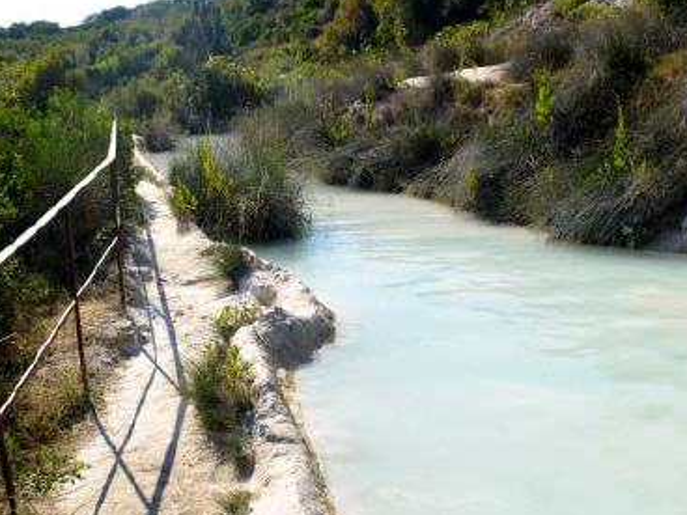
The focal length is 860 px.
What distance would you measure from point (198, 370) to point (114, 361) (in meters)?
0.93

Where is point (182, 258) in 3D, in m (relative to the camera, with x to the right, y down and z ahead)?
(-1.48, 0.01, 8.03)

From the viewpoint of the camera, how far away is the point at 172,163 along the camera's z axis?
11218 mm

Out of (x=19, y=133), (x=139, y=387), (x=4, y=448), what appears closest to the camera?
(x=4, y=448)

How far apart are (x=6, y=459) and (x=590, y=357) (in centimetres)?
392

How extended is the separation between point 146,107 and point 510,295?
2487cm

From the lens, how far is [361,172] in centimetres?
1444

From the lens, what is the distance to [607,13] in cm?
1230

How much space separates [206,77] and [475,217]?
53.6 feet

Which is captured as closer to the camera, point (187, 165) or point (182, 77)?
point (187, 165)

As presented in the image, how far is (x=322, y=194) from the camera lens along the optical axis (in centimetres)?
1411

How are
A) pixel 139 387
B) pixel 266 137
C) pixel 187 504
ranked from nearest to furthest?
pixel 187 504
pixel 139 387
pixel 266 137

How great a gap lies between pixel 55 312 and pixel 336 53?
3280 cm

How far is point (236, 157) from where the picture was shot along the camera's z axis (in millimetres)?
10882

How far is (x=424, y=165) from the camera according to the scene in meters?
13.9

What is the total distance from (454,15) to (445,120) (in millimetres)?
19086

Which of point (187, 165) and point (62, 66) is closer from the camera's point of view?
point (187, 165)

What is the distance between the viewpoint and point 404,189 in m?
13.8

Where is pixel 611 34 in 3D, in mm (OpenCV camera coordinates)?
(3431, -2857, 10979)

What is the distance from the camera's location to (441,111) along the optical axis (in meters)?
14.3

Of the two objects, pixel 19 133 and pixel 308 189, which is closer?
pixel 19 133

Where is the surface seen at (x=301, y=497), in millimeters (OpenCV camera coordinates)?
(-177, 1019, 3671)

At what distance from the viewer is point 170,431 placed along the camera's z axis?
448 cm
